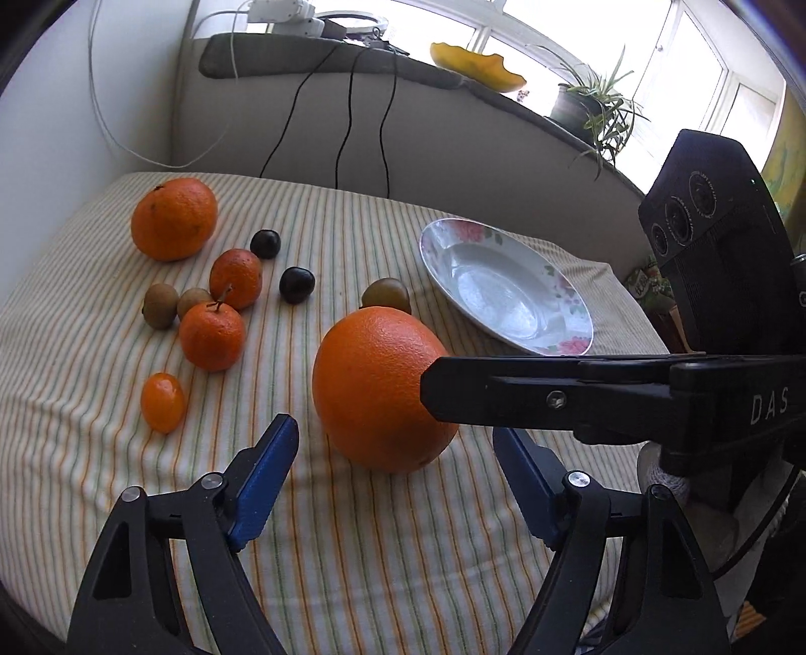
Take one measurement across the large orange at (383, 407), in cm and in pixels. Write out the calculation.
Real span: about 6.8 cm
Endpoints: (370, 306), (393, 473)
Apparent span = sqrt((393 - 370)^2 + (473 - 306)^2) = 169 px
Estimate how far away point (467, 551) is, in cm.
12.0
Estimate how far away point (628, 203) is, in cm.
54.8
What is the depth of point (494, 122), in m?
0.415
